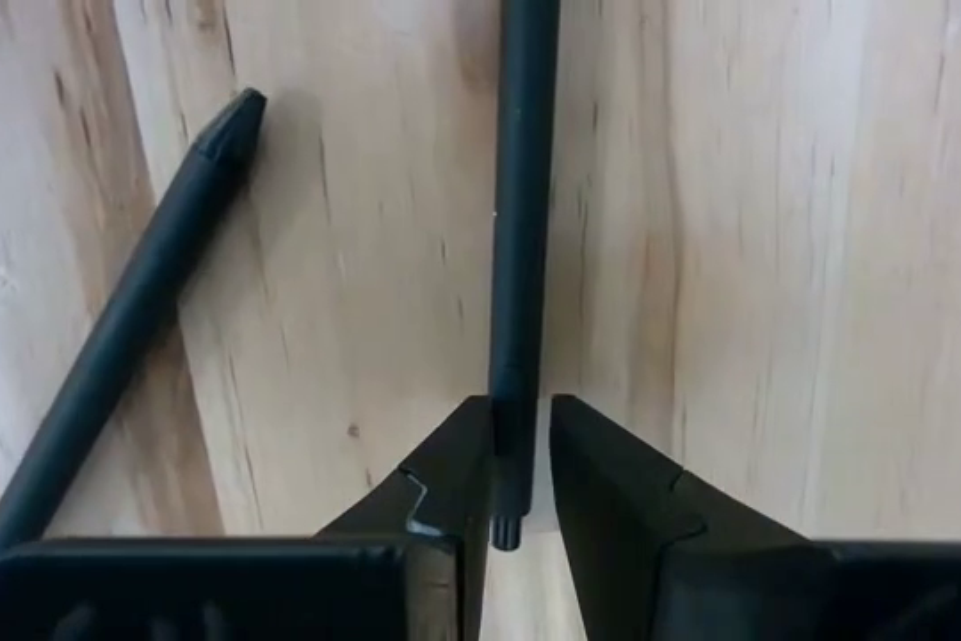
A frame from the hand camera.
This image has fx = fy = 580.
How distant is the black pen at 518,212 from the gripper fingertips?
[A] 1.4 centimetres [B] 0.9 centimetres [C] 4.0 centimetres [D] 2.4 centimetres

C

